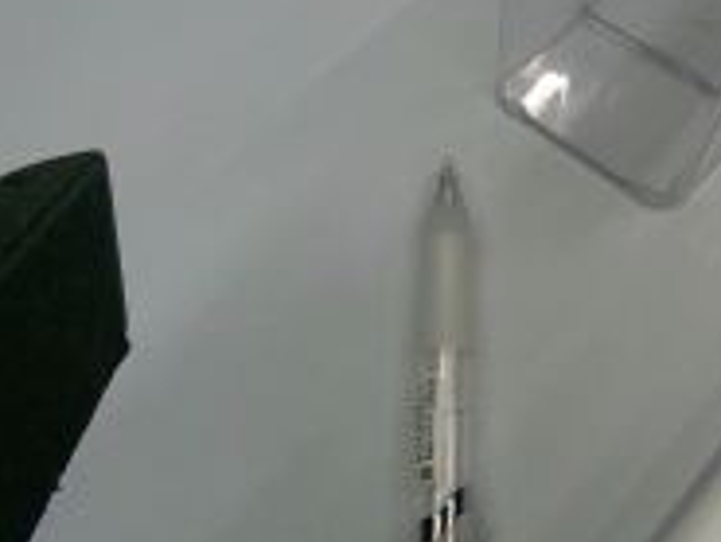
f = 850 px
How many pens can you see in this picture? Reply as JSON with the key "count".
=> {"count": 1}
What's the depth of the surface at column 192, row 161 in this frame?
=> 23.6cm.
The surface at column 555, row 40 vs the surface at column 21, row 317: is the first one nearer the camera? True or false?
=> False.
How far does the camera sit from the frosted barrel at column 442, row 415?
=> 18.9cm.
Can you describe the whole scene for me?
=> A slim pen with a pale grip lies on a plain light grey surface, its tip pointing toward the top of the picture. A clear plastic container is partly visible at the top right, and a dark green object with angled edges comes in from the left. The picture is slightly blurry, and a pale edge shows in the bottom right corner.
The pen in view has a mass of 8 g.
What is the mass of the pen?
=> The pen has a mass of 8 g.
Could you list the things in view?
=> I can see a pen, part of a clear plastic container, a dark green object at the left edge, and a pale object in the bottom right corner, all on a light grey surface.
